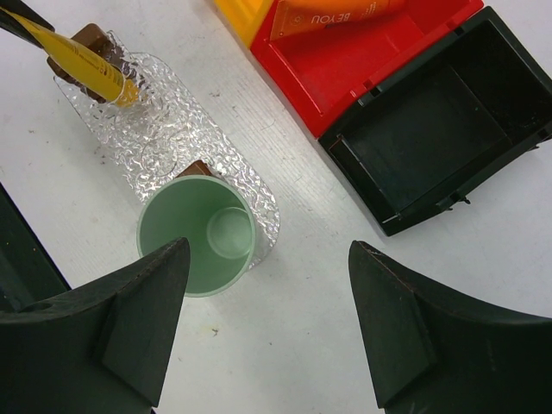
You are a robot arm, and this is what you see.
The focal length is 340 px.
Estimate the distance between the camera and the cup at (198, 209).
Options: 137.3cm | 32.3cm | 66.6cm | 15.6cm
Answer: 32.3cm
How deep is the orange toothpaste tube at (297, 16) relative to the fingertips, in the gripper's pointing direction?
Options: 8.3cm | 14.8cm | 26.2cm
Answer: 26.2cm
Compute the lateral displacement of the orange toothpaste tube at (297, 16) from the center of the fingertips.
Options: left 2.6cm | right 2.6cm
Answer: right 2.6cm
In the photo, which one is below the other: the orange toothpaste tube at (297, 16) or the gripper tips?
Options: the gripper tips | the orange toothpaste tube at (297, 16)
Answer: the gripper tips
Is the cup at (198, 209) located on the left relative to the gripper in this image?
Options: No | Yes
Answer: Yes
